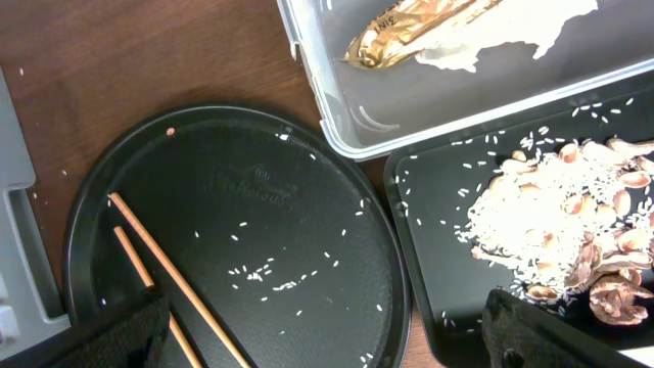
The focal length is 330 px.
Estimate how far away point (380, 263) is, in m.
0.300
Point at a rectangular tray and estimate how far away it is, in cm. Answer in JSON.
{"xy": [389, 107], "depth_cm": 29.1}
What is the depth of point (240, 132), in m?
0.319
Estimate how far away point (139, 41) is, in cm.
34.0
